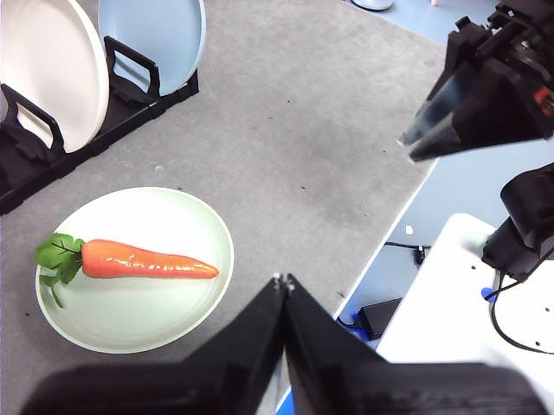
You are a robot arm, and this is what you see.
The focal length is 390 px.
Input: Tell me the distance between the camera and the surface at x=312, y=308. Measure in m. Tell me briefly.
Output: Estimated at 0.104 m.
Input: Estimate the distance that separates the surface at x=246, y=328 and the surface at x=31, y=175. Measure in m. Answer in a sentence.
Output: That's roughly 0.492 m.
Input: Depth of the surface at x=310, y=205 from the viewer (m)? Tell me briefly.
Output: Somewhere near 0.524 m.
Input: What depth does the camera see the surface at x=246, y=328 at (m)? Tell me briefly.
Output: Close to 0.092 m.
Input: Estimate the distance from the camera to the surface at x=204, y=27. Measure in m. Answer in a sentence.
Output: It's 0.536 m away.
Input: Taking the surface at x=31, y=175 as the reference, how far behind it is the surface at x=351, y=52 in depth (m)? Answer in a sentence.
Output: I'd say 0.276 m.
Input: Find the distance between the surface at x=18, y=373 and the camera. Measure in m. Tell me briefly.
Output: Roughly 0.369 m.
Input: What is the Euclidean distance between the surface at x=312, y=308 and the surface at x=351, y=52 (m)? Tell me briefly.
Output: Around 0.739 m.
